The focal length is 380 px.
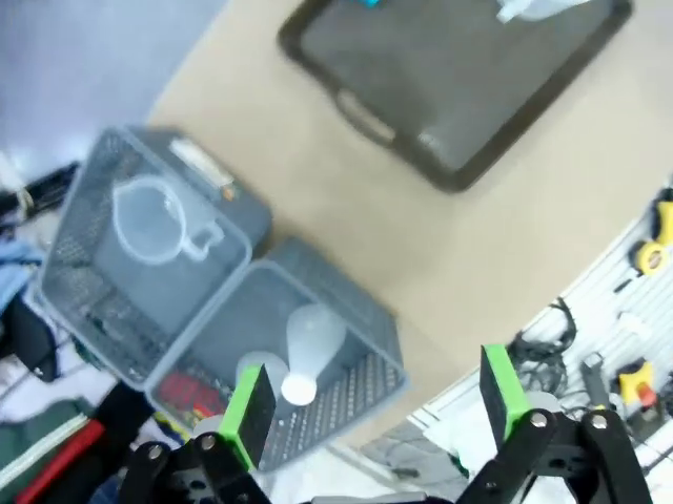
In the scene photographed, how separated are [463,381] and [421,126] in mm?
520

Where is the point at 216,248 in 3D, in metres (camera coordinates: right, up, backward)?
(-0.170, 0.014, -0.509)

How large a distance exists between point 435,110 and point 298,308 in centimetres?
31.7

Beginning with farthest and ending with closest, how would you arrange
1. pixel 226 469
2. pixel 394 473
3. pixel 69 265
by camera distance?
pixel 394 473
pixel 69 265
pixel 226 469

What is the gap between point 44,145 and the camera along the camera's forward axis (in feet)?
4.76

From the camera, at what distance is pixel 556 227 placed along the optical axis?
0.45m

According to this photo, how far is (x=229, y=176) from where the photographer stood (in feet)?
1.52

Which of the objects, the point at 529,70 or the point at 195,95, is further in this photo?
the point at 195,95

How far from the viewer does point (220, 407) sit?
0.55 m

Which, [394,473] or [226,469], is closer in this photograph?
[226,469]

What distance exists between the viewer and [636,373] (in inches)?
24.54

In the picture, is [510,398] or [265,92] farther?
[265,92]

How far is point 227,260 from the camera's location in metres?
0.51

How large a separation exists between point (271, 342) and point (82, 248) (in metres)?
0.32

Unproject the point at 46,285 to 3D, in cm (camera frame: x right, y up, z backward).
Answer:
(-42.7, -3.9, -44.1)

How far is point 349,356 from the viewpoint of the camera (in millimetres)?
551

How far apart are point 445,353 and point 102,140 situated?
0.53 metres

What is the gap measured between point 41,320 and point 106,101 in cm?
100.4

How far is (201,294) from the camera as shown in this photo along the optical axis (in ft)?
1.77

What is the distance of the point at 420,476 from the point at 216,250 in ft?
6.33

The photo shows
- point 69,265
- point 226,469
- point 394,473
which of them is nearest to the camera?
point 226,469

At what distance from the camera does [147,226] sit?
41.8cm

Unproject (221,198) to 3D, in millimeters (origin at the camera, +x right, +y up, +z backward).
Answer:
(-129, 65, -401)
